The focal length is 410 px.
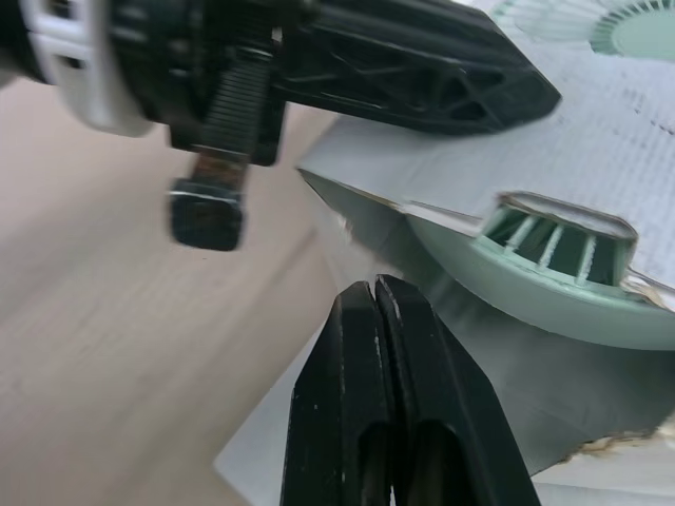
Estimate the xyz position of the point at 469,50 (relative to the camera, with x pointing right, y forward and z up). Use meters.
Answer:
(0.031, 0.099, 0.049)

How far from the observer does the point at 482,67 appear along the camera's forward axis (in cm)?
10.0

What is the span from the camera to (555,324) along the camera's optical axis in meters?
0.109

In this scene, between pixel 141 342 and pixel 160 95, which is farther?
pixel 141 342

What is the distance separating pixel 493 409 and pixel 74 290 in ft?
0.776

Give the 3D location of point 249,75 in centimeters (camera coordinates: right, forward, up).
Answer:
(-2.1, 9.5, 4.1)

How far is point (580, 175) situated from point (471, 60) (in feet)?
0.129

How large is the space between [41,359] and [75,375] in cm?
2.4

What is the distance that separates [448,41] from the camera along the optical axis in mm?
98

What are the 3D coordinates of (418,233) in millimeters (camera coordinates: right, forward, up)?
(23, 124, 6)

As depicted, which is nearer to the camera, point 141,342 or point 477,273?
point 477,273

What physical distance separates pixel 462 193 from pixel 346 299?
46mm

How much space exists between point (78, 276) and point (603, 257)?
0.250 metres

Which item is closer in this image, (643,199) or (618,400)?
(643,199)

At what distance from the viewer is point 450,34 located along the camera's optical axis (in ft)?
0.322

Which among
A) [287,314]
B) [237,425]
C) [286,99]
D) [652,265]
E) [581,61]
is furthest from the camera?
[287,314]

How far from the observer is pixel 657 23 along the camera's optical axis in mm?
134

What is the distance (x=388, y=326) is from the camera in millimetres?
73

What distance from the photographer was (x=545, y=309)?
10.7cm

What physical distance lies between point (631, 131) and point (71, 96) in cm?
14.4

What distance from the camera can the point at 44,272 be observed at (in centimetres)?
24.0

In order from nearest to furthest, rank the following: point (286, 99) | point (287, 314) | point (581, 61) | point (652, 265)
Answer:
1. point (652, 265)
2. point (286, 99)
3. point (581, 61)
4. point (287, 314)

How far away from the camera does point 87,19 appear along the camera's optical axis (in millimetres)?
86
